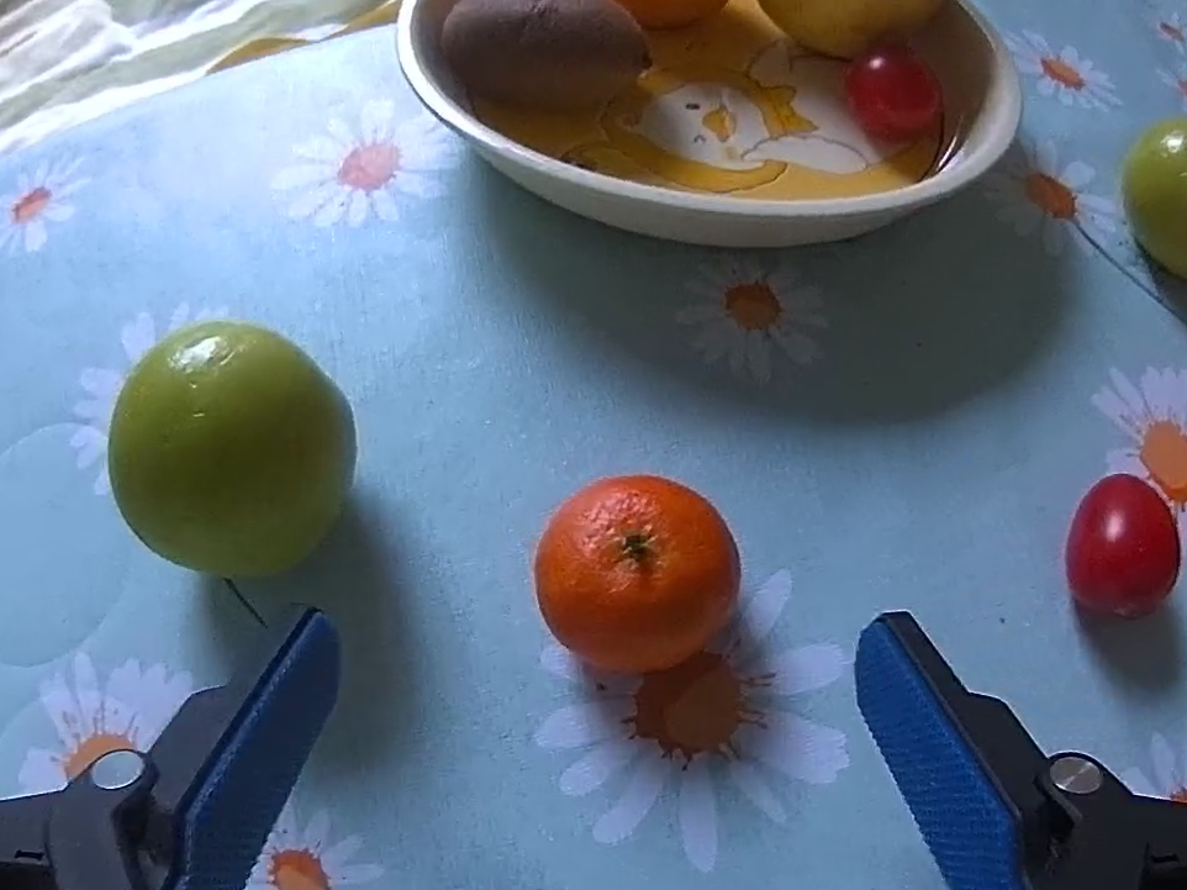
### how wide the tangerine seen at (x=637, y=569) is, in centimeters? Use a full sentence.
The estimated width of the tangerine seen at (x=637, y=569) is 3.7 cm.

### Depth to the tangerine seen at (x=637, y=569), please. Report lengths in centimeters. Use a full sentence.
The tangerine seen at (x=637, y=569) lies at roughly 12.9 cm from the camera.

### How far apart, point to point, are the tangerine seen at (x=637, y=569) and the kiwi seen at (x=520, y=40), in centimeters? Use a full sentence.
The distance from the tangerine seen at (x=637, y=569) to the kiwi seen at (x=520, y=40) is 15.1 cm.

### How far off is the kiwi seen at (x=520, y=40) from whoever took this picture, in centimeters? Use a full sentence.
From the lens, the kiwi seen at (x=520, y=40) is about 19.6 cm away.

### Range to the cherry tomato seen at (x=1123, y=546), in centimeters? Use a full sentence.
The cherry tomato seen at (x=1123, y=546) appears at a camera distance of 13.4 cm.

